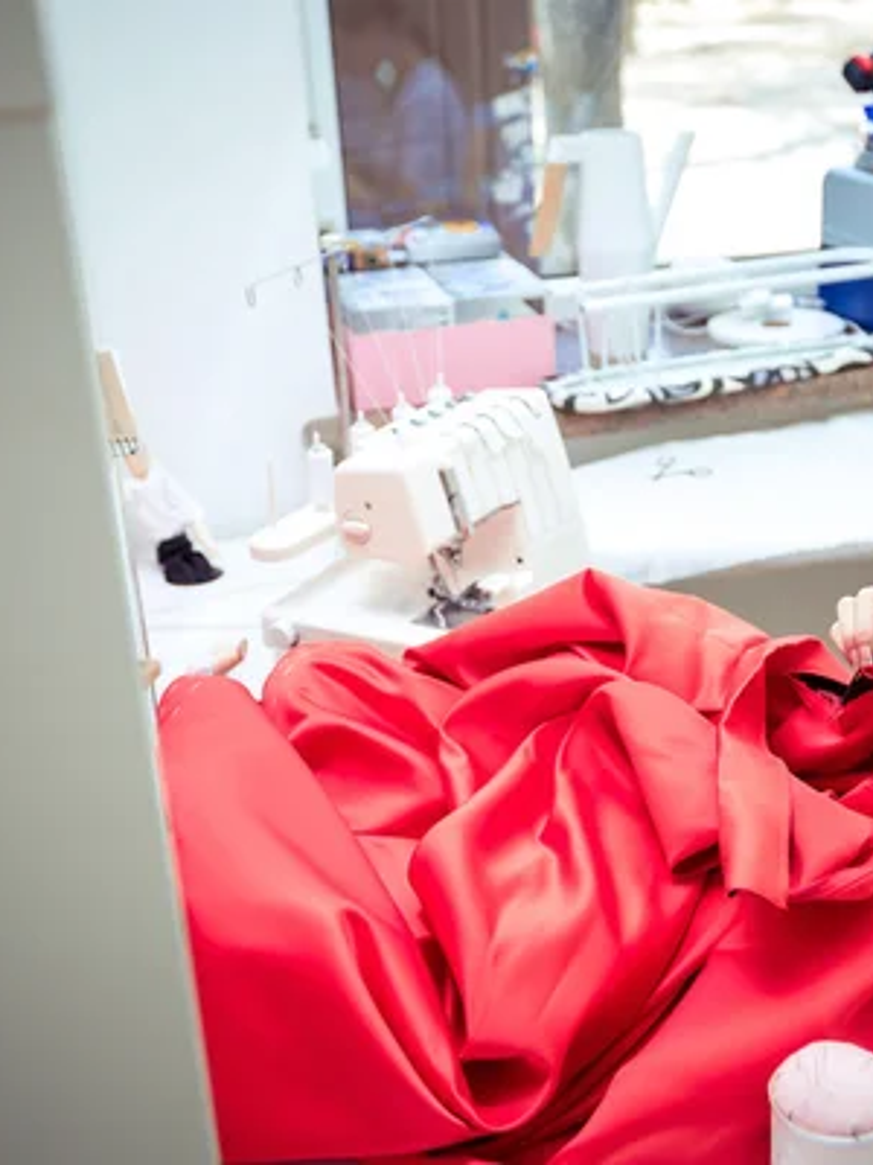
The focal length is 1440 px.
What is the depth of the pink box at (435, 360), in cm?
243.8
